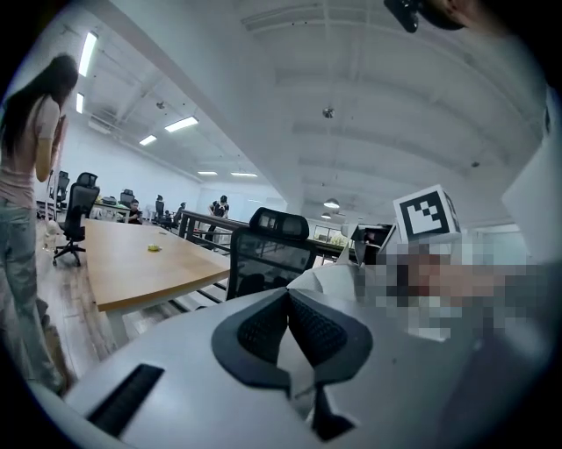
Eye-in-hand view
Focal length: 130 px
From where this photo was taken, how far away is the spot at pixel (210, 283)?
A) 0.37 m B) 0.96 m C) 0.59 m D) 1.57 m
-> C) 0.59 m
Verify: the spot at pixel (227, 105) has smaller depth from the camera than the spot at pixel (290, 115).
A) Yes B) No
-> A) Yes
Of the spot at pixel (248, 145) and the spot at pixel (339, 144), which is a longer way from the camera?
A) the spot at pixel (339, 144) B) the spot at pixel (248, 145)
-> A) the spot at pixel (339, 144)
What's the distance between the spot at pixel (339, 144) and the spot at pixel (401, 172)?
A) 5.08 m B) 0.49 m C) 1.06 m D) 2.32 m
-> D) 2.32 m
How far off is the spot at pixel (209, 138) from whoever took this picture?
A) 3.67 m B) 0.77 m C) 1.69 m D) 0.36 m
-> A) 3.67 m
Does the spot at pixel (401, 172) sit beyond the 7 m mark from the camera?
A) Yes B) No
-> B) No
